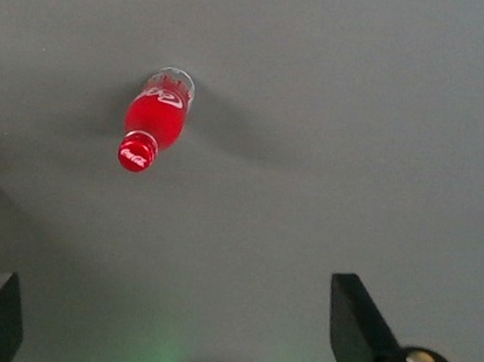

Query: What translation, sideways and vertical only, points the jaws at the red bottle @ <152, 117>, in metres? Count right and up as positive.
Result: [-0.034, 0.003]
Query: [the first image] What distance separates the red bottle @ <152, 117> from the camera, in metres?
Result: 0.453
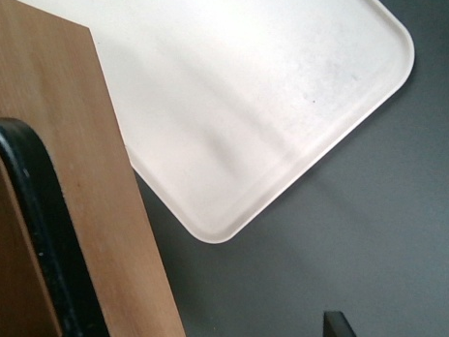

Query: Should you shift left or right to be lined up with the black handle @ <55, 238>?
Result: left
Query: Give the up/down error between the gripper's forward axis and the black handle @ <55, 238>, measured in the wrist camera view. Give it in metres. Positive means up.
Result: 0.045
